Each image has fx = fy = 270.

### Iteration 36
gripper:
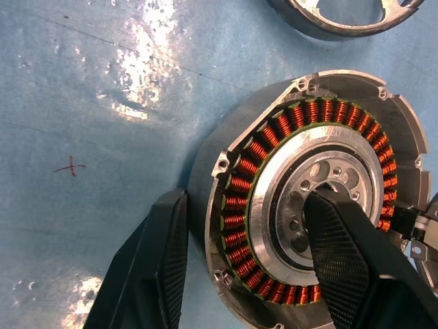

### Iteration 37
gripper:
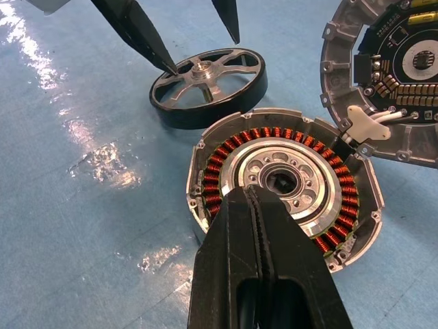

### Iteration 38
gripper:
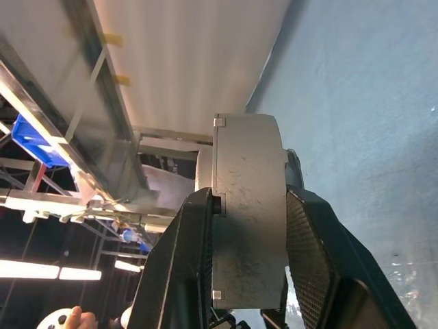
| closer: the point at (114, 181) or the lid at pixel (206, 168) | lid at pixel (206, 168) |
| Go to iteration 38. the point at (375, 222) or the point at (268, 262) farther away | point at (375, 222) |

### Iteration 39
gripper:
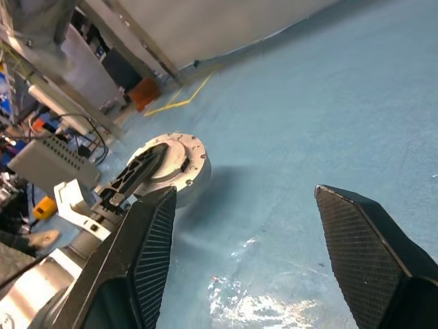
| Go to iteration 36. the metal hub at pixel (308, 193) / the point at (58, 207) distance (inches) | 3.5 |
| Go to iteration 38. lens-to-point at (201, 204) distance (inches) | 3.1 |
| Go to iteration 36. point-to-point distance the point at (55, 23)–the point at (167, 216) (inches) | 2.8 |
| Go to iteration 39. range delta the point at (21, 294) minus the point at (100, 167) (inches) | -21.9 |
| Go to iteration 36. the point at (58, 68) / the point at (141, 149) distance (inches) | 1.5 |
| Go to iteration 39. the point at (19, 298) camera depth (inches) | 8.2 |
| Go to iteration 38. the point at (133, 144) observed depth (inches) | 40.4 |
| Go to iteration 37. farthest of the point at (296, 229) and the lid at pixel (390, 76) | lid at pixel (390, 76) |
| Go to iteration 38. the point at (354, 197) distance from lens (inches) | 9.4 |
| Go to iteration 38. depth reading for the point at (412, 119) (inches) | 7.3 |
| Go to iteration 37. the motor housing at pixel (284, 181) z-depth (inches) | 5.7 |
